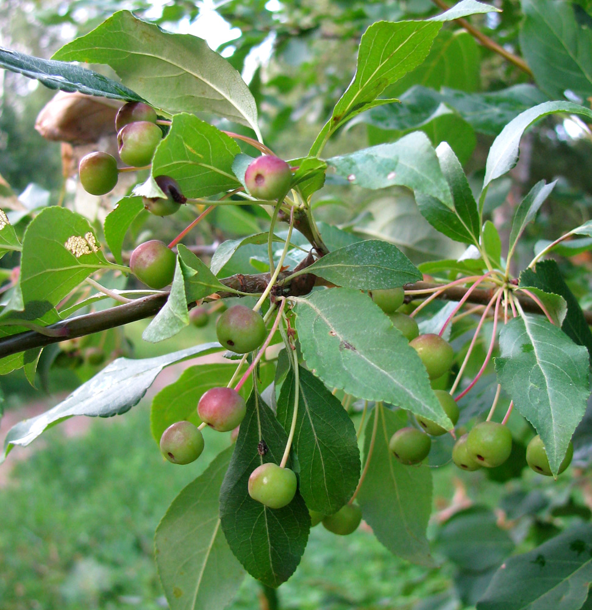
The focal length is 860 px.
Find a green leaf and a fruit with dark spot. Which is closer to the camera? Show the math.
Green leaf: at (167, 69), depth ≈ 31.1 cm
Fruit with dark spot: at (241, 329), depth ≈ 27.1 cm
Depths: 27.1 < 31.1
Answer: fruit with dark spot
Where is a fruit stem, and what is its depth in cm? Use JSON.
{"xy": [296, 396], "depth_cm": 29.7}
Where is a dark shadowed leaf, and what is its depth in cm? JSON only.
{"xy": [253, 518], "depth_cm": 30.7}
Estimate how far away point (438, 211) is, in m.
0.348
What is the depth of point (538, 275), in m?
0.316
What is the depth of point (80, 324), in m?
0.282
